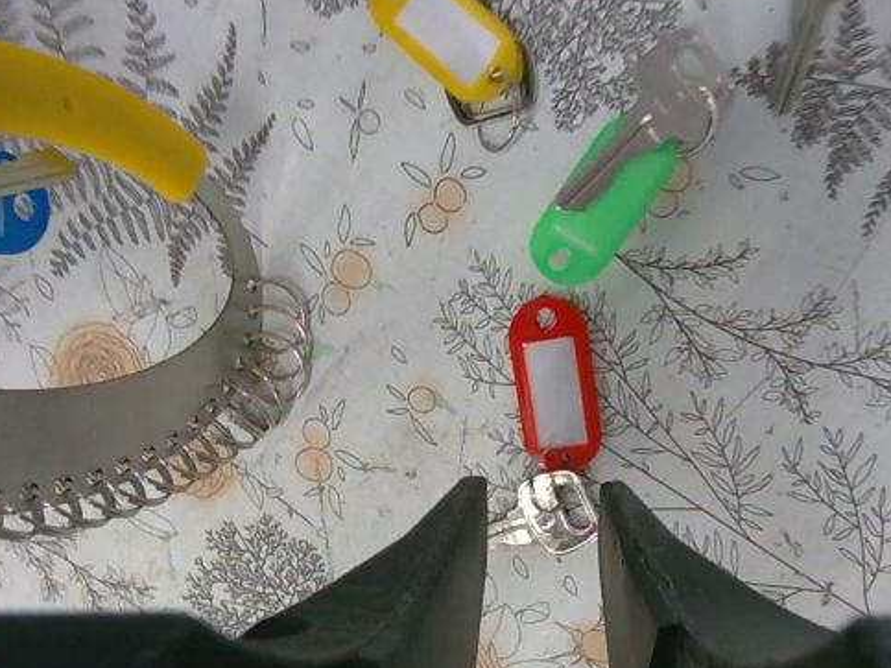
The width of the red-tagged key @ x=548, y=331 is 0.8 in.
The real-world length of the red-tagged key @ x=548, y=331 comes to approximately 1.9 in.
